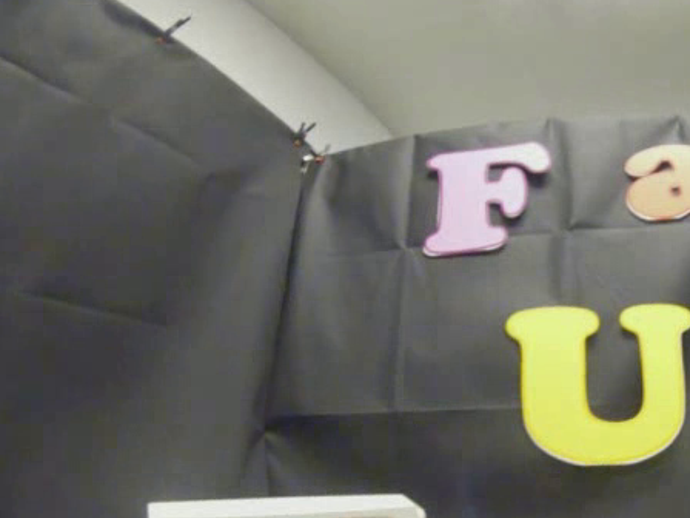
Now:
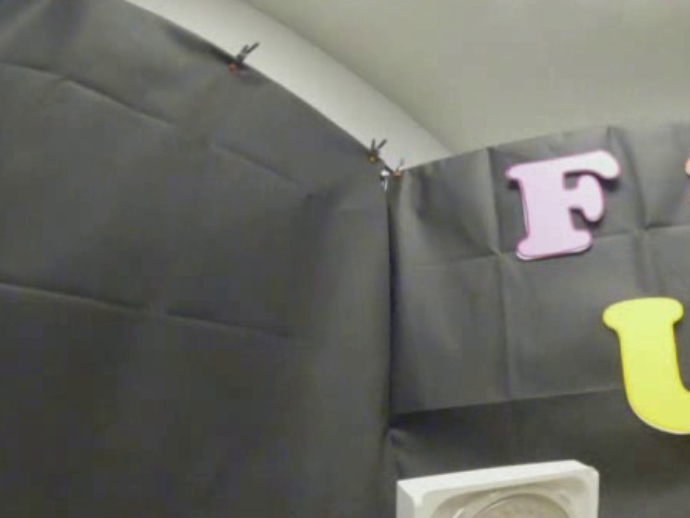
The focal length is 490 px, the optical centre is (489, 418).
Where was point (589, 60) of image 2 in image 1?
[558, 64]
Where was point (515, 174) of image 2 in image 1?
[436, 164]
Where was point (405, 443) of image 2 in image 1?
[279, 449]
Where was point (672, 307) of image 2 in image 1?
[586, 319]
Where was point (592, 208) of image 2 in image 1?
[512, 204]
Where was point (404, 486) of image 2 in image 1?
[153, 510]
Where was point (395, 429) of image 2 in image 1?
[269, 433]
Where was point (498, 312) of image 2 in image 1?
[393, 312]
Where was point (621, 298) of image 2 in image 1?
[530, 305]
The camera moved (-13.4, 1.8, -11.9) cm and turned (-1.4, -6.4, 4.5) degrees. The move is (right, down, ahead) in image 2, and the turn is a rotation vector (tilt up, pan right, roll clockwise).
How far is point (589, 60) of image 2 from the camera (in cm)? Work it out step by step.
Same point in image 1: (558, 64)
Lens distortion: too large to triangulate
Depth by eye ≈ 195.4 cm
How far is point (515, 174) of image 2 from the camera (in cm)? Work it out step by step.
Same point in image 1: (436, 164)
Lens distortion: too large to triangulate
Depth by eye ≈ 119.1 cm
